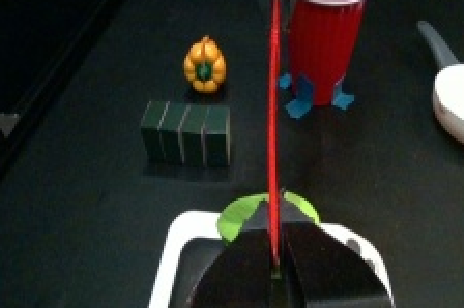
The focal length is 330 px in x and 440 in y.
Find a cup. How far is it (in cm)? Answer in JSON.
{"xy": [326, 19], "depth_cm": 34.4}
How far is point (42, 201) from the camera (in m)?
0.322
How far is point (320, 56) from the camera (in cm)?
37.2
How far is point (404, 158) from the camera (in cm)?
35.3
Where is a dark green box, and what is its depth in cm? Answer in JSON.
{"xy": [172, 118], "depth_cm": 33.9}
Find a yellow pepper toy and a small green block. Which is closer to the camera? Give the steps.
Yellow pepper toy: pixel (206, 65), depth ~ 40.4 cm
Small green block: pixel (218, 120), depth ~ 33.7 cm
Comparison: 33.7 < 40.4
Answer: small green block
